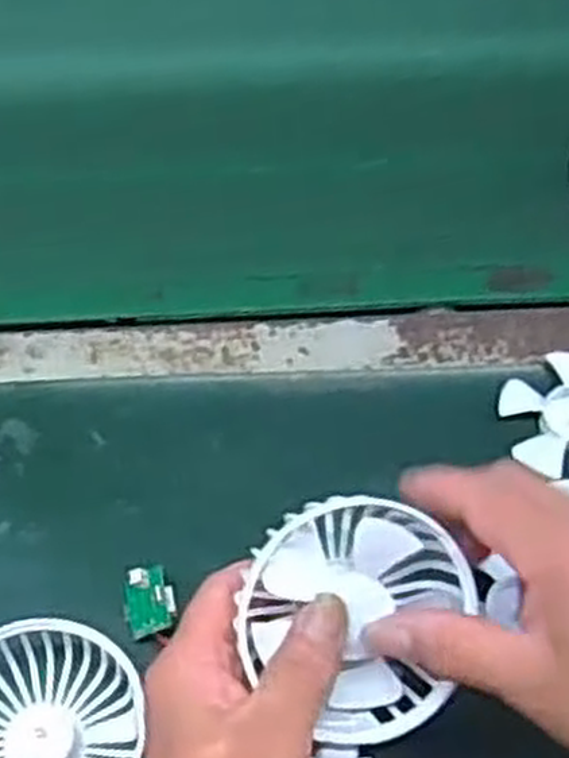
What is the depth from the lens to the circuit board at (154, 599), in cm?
48.9
